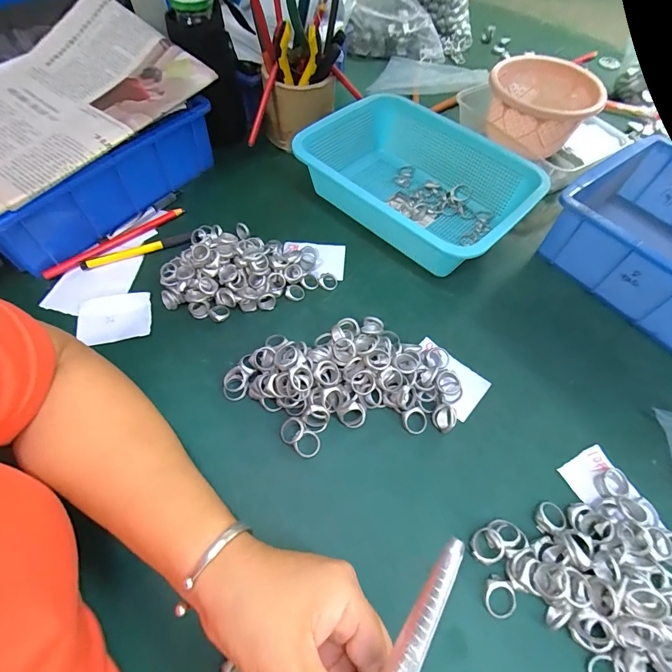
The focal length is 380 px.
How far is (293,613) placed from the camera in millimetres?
189

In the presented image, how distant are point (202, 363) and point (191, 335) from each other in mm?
41

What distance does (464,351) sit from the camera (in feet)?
1.29

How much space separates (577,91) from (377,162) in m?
0.29

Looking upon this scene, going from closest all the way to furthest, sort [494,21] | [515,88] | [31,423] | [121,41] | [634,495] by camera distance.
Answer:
1. [31,423]
2. [634,495]
3. [121,41]
4. [515,88]
5. [494,21]

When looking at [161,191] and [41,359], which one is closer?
[41,359]

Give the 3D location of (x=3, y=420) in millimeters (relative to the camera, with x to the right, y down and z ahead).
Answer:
(-192, 48, 218)

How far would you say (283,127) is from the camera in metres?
0.54

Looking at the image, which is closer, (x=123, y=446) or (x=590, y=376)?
(x=123, y=446)

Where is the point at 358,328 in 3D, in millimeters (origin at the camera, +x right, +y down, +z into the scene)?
(23, -8, 380)

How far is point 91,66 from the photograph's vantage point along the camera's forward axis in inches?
18.37

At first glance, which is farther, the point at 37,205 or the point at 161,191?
the point at 161,191

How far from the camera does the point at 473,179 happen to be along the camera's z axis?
49.5 centimetres

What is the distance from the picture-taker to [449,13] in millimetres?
699

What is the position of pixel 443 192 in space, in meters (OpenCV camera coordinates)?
(0.145, -0.192, 0.506)

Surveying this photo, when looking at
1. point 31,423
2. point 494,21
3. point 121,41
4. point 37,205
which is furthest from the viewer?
point 494,21

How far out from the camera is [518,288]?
440mm

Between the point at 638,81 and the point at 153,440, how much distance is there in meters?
0.86

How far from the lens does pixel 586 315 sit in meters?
0.43

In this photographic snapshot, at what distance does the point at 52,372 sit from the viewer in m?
0.25

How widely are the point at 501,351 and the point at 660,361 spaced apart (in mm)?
170

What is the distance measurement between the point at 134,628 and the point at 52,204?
15.93 inches

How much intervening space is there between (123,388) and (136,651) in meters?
0.18
